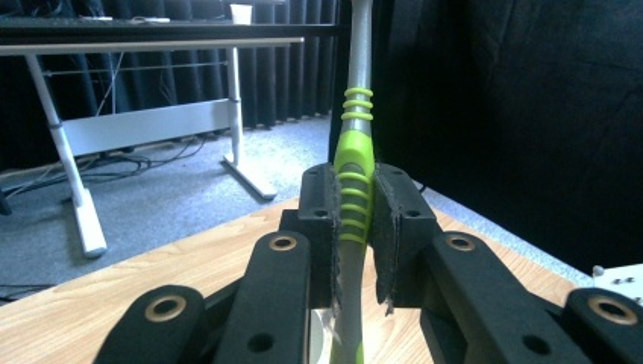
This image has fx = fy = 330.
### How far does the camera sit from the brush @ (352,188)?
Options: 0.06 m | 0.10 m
0.10 m

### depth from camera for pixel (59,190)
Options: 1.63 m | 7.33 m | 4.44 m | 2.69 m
1.63 m

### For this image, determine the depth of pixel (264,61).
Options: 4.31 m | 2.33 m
2.33 m

